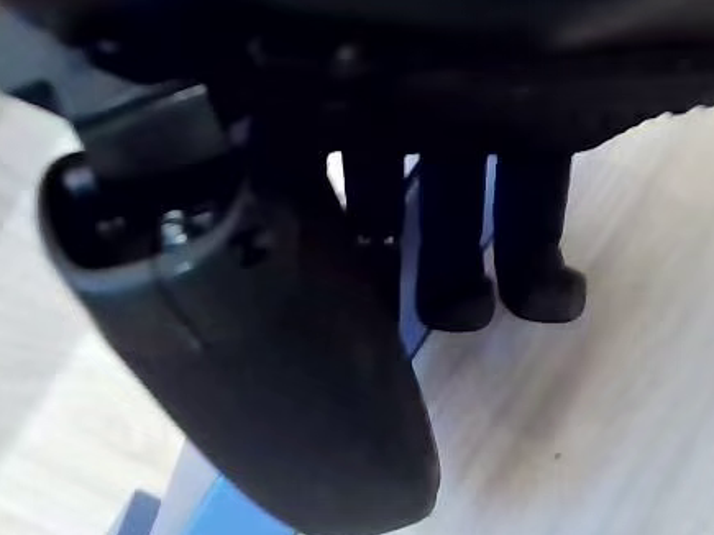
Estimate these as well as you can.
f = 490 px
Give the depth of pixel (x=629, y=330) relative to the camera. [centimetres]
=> About 10.6cm.
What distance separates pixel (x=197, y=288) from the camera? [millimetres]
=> About 54mm.
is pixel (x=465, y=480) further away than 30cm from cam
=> No.
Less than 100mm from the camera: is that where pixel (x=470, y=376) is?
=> No.
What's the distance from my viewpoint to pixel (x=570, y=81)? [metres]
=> About 0.055m.
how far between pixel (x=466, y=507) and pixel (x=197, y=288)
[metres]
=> About 0.102m.
